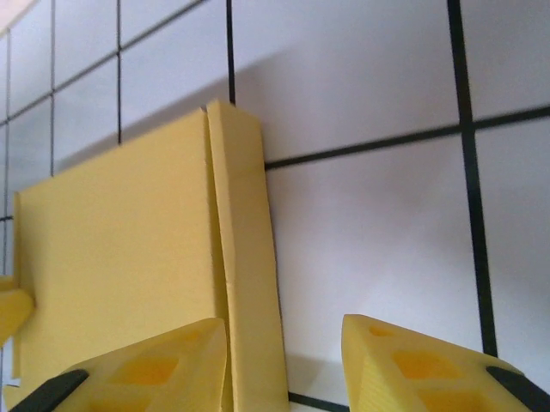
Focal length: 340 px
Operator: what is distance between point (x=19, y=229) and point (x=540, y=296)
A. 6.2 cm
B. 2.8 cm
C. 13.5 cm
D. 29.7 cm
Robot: D
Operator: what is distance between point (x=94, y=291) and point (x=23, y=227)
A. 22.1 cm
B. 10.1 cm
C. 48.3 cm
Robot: B
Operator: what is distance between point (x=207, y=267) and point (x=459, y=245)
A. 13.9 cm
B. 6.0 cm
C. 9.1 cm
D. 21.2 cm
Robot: C
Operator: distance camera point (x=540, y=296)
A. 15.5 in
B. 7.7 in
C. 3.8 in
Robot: C
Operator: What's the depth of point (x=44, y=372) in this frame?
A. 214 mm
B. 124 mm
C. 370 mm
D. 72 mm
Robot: A
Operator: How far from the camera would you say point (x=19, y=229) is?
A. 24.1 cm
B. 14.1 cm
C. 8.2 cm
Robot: A
